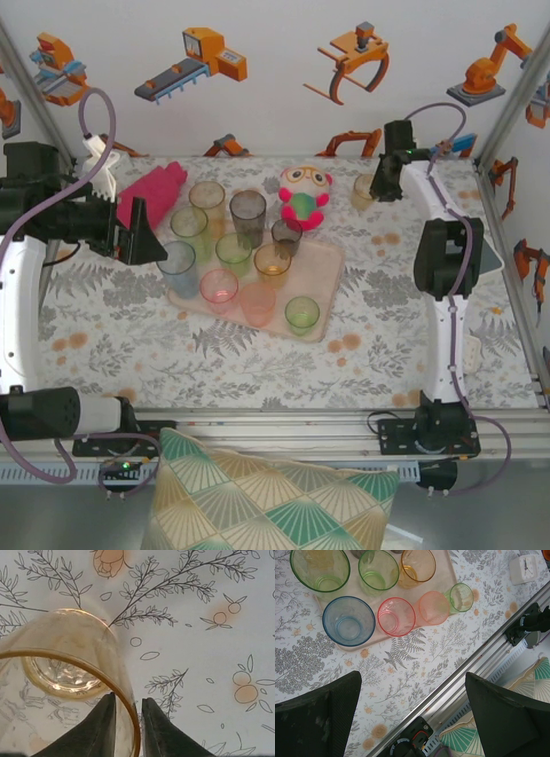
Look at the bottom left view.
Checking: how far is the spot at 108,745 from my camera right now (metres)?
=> 0.104 metres
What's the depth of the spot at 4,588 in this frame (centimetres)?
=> 18.8 centimetres
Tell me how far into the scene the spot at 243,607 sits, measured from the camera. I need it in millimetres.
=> 172 millimetres
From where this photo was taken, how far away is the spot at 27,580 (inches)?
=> 7.3 inches
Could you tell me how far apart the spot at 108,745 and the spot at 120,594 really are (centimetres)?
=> 9.7 centimetres
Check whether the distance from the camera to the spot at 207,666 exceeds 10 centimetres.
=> yes
